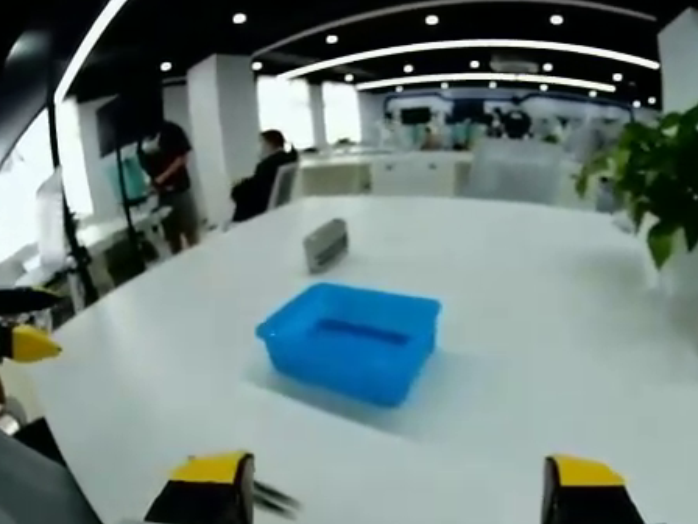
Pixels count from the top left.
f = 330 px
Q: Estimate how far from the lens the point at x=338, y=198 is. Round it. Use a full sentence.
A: Seen from the camera, the point at x=338, y=198 lies at a depth of 48 inches.
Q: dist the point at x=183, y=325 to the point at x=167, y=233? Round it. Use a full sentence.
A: distance from the point at x=183, y=325 to the point at x=167, y=233 is roughly 88 inches
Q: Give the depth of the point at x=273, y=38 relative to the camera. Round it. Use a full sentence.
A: The distance from the camera to the point at x=273, y=38 is 137 inches.
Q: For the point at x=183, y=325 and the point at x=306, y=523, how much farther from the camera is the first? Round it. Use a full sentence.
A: The point at x=183, y=325 is farther from the camera than the point at x=306, y=523 by 12 inches.
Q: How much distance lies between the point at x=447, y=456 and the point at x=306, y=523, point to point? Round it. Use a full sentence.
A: The distance from the point at x=447, y=456 to the point at x=306, y=523 is 5 inches.
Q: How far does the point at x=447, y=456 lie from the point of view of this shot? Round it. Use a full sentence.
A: The point at x=447, y=456 appears at a camera distance of 9 inches.
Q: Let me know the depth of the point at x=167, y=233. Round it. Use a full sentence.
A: The camera is separated from the point at x=167, y=233 by 92 inches.
